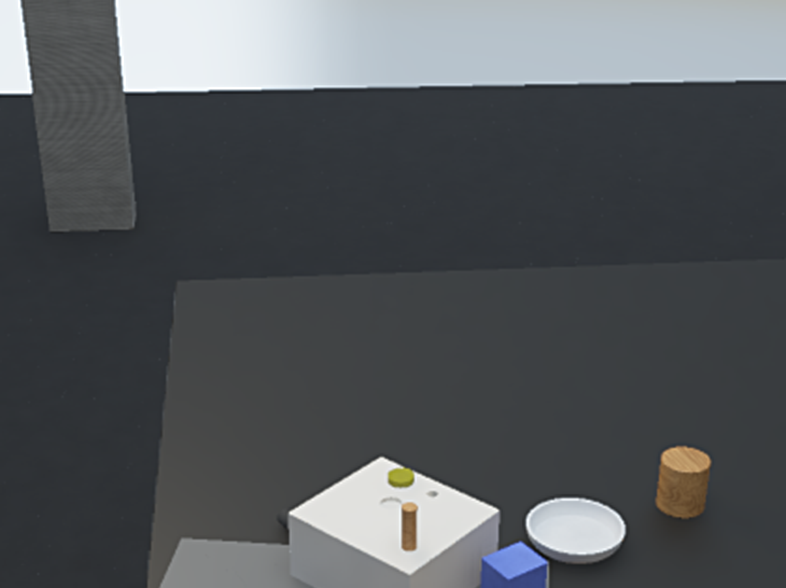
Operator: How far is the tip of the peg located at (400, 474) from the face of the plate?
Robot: approximately 6 mm
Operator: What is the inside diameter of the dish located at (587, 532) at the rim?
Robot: approximately 82 mm
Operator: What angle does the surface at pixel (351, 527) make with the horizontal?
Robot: approximately 0°
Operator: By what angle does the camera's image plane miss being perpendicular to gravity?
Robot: approximately 66°
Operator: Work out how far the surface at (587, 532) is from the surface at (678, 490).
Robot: approximately 93 mm
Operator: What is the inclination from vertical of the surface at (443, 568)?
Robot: approximately 0°
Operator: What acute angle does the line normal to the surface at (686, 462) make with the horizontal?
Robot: approximately 89°
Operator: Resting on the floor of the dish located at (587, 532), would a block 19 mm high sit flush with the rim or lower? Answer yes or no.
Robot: no
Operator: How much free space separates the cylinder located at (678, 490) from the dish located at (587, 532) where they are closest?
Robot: approximately 54 mm
